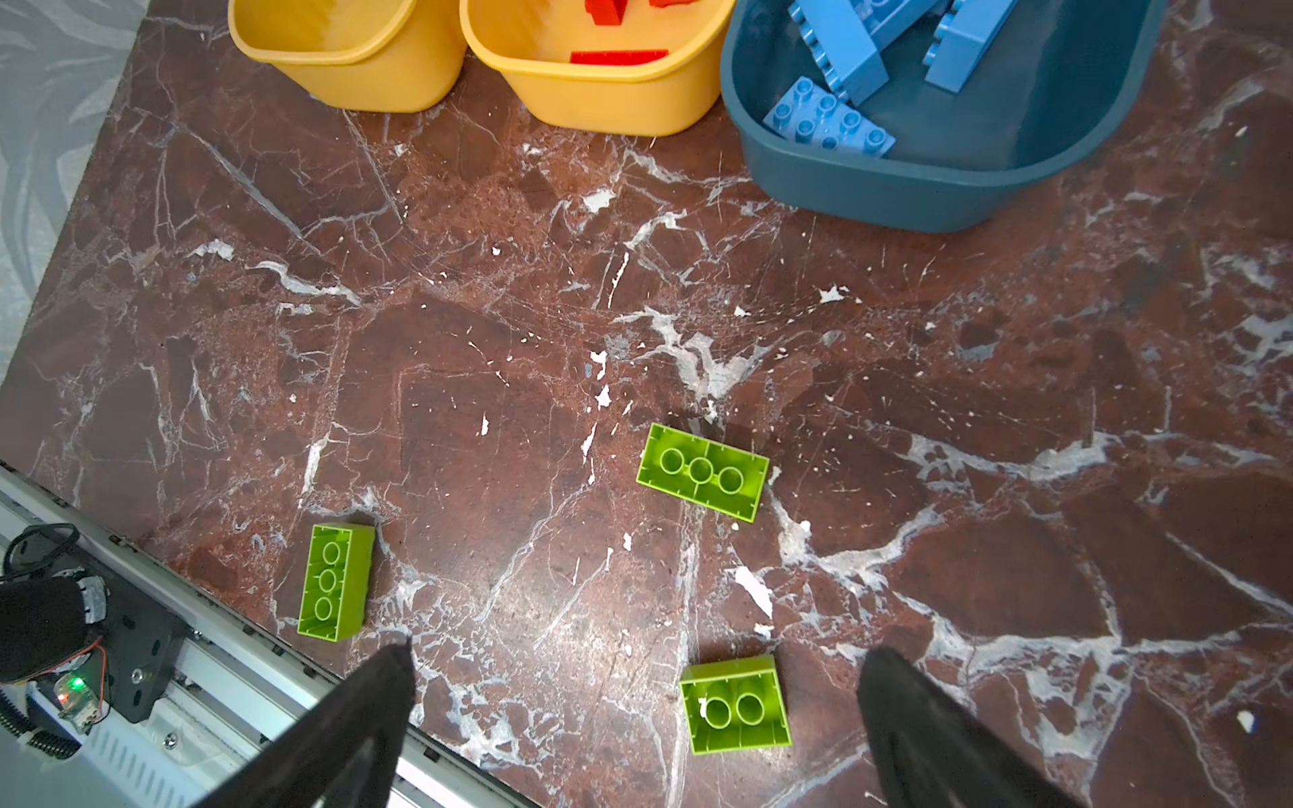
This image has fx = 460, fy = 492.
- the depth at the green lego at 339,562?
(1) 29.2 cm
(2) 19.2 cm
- 1
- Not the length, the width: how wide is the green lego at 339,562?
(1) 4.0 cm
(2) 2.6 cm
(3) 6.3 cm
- 1
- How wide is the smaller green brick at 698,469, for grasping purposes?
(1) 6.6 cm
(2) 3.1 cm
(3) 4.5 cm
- 2
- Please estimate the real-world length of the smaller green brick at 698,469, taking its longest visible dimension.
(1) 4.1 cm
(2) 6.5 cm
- 2
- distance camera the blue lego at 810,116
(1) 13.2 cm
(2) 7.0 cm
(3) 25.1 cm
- 3
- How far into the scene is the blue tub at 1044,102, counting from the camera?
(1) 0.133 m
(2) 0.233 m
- 2
